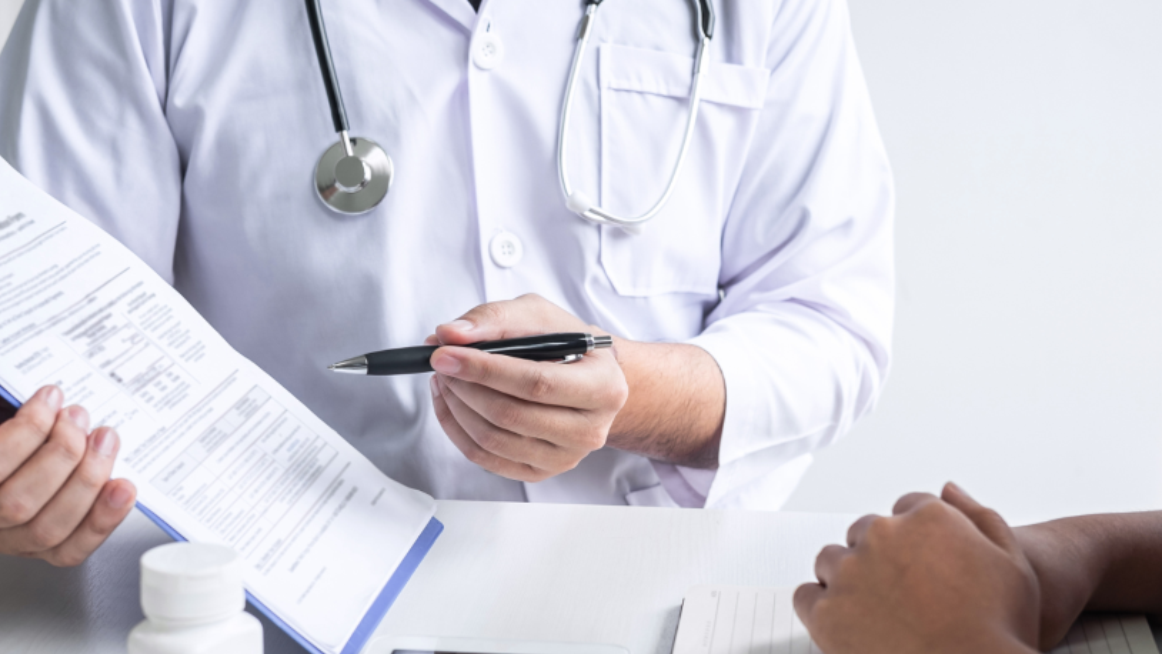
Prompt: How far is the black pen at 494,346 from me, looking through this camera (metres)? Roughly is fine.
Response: 0.74 metres.

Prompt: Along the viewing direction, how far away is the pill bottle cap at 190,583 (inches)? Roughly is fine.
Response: 21 inches.

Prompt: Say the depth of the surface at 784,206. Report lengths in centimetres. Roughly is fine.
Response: 102 centimetres.

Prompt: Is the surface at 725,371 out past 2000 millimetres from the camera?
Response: Nope.

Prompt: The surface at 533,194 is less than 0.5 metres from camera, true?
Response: Nope.

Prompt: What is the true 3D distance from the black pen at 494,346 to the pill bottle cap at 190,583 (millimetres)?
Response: 260 millimetres.

